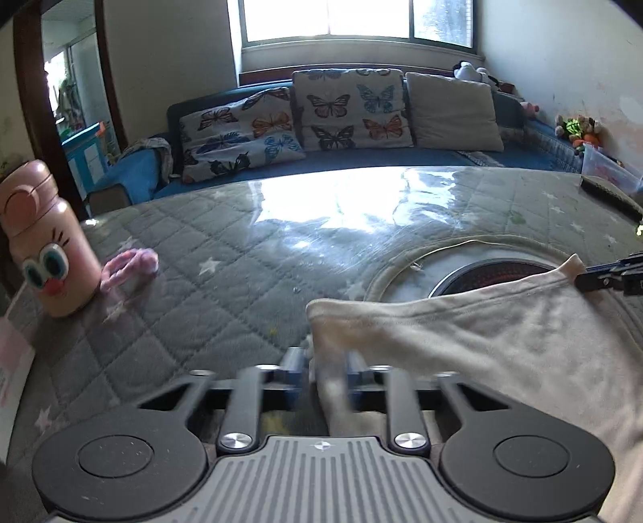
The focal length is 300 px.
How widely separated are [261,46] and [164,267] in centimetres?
233.9

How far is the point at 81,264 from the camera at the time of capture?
22.5cm

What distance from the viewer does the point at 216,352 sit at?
20.0 cm

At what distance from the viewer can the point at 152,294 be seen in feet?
0.805

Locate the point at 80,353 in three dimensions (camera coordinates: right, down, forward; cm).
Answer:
(-21.6, 6.3, 19.4)

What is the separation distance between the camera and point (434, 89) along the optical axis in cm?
140.5

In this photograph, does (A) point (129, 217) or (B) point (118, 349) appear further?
(A) point (129, 217)

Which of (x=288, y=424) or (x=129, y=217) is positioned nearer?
(x=288, y=424)

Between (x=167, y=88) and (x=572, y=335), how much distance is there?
6.674 ft

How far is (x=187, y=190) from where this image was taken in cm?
121.1

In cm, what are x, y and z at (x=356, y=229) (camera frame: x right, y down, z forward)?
(3.2, -5.5, 30.5)

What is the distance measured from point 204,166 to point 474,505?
1496mm

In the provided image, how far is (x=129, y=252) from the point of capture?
277 millimetres

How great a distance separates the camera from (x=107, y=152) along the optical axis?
2606 mm

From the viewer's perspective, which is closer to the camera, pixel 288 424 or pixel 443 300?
pixel 288 424

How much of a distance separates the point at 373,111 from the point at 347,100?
15.5 centimetres

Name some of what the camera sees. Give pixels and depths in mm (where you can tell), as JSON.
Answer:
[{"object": "small pink cloth strap", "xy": [129, 266], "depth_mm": 241}, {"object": "cream garment", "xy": [482, 342], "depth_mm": 192}, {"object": "quilted grey tabletop", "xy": [209, 290], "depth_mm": 246}, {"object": "pink cartoon-face bottle", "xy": [42, 241]}]

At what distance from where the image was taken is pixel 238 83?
1.451 metres
